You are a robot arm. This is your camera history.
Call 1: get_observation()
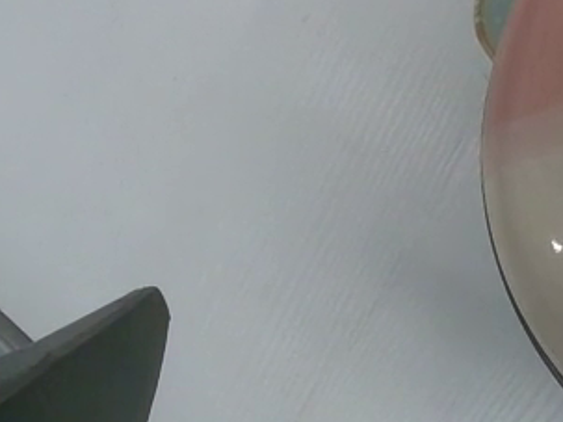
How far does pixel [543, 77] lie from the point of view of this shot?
roughly 8.1 in
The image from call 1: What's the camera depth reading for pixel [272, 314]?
roughly 12.7 in
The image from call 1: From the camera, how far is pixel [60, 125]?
roughly 15.4 in
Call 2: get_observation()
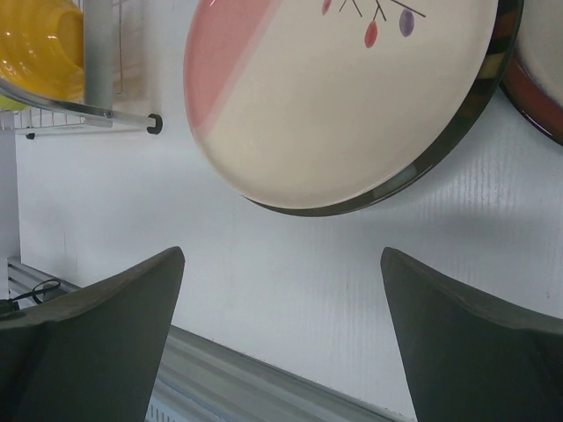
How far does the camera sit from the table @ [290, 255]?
roughly 11.8 in
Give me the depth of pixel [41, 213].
roughly 24.6 in
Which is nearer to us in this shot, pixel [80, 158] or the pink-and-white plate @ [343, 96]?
the pink-and-white plate @ [343, 96]
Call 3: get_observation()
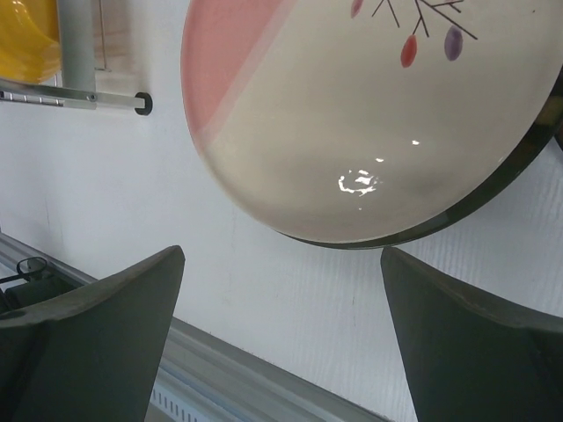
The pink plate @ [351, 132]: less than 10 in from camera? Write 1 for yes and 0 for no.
1
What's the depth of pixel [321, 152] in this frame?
roughly 7.7 in
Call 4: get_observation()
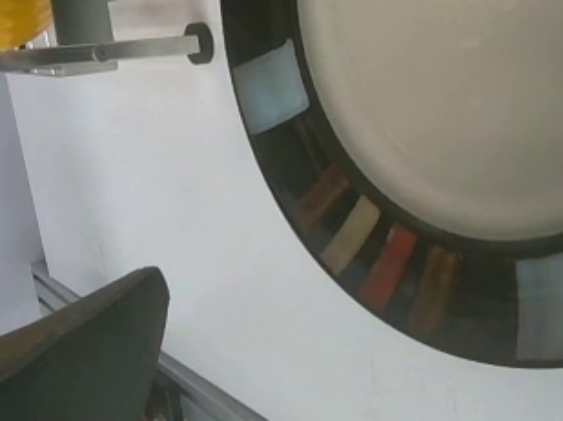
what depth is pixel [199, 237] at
roughly 18.9 in
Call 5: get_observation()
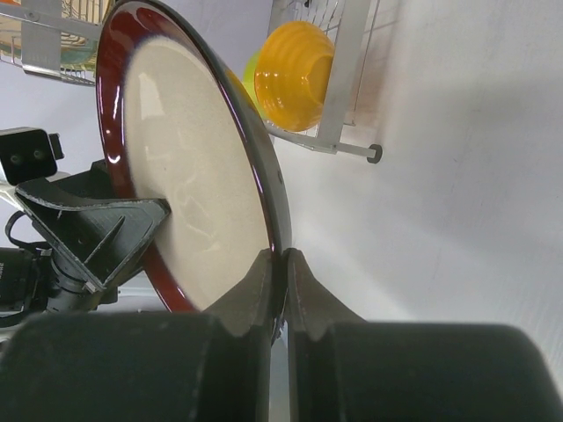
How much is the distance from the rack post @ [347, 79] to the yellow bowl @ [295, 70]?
roughly 2.4 in
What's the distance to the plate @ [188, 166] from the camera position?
roughly 7.7 in
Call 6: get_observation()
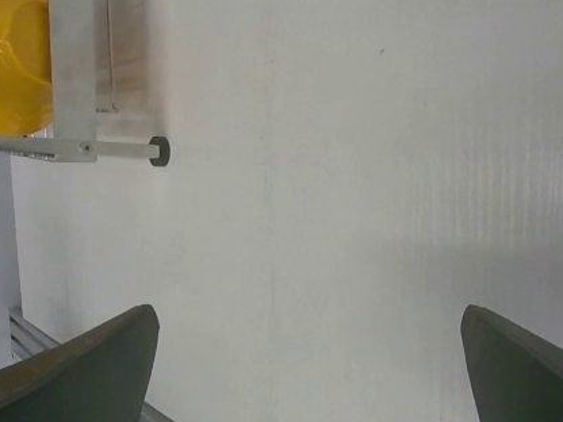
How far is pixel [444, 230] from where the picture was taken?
roughly 8.9 in
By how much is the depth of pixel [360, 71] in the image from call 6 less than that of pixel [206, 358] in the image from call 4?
10.2 in
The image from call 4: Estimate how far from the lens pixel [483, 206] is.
roughly 8.1 in
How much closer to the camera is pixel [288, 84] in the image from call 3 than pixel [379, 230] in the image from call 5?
7.7 in
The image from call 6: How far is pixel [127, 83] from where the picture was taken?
roughly 18.3 in
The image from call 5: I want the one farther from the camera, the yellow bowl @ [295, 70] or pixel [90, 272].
the yellow bowl @ [295, 70]
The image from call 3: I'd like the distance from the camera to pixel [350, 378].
roughly 10.9 in
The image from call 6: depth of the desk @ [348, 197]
roughly 10.6 in
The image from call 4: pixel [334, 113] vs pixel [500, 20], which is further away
pixel [334, 113]
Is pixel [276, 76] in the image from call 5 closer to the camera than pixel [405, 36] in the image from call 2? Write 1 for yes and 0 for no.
0
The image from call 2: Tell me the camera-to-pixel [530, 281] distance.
roughly 7.8 in
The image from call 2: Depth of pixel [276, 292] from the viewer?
roughly 12.3 in
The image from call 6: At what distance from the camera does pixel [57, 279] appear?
roughly 26.0 in
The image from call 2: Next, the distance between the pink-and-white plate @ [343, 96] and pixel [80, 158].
roughly 18.5 in
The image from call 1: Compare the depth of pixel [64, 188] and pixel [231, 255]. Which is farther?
pixel [64, 188]
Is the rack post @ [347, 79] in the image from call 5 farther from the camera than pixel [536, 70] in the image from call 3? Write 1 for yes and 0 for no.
1
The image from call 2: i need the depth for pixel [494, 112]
roughly 8.0 in
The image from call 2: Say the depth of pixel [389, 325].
roughly 9.9 in
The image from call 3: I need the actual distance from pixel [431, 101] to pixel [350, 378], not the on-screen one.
roughly 8.6 in
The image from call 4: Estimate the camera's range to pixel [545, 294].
roughly 7.0 in
